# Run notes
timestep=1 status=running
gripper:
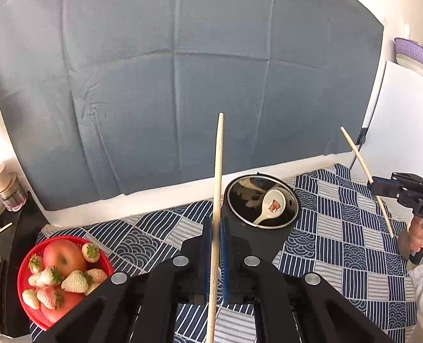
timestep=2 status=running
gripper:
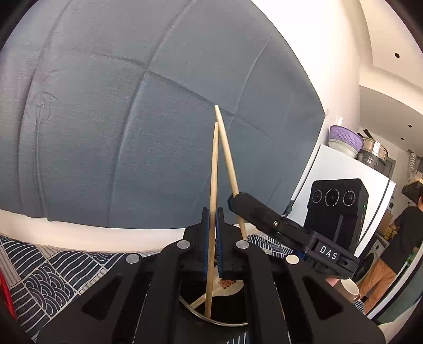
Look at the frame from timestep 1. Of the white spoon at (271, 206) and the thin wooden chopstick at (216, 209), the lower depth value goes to the thin wooden chopstick.
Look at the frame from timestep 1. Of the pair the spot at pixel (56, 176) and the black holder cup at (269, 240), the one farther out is the spot at pixel (56, 176).
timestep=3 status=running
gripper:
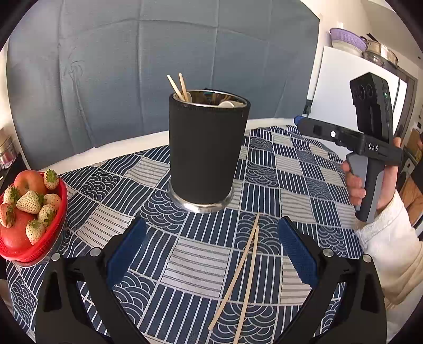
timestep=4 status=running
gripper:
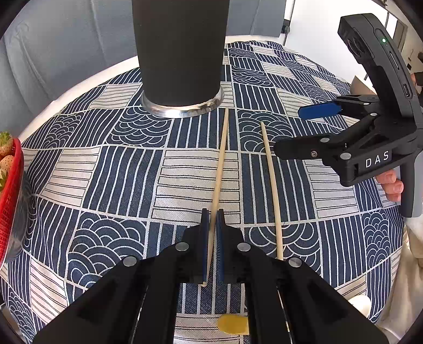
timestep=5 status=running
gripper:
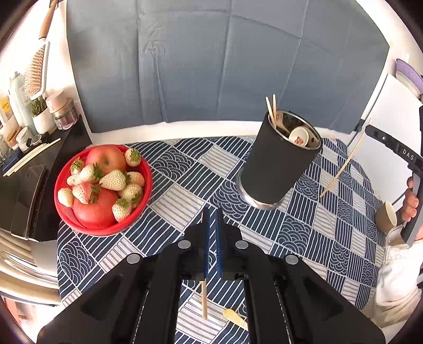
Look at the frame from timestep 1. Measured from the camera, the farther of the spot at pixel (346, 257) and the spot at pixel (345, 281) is the spot at pixel (346, 257).
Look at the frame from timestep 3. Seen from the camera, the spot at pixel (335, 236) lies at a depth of 8.7 inches.
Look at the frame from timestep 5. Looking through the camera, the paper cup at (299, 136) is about 10.5 inches away.
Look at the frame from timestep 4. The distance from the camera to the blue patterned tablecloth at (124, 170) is 5.7 inches.
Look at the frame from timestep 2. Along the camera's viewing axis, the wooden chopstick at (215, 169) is 5.7 inches out.
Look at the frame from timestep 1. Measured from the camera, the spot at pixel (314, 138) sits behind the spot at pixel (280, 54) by 8.5 inches.
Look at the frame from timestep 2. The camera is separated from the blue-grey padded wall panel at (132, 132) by 9.3 inches.
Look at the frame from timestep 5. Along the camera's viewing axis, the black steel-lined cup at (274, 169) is 9.4 inches out.
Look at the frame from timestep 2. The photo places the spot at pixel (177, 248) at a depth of 2.9 inches.
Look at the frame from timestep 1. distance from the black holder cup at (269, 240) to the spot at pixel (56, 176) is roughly 17.3 inches
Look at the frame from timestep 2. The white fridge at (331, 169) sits 27.0 inches from the camera.
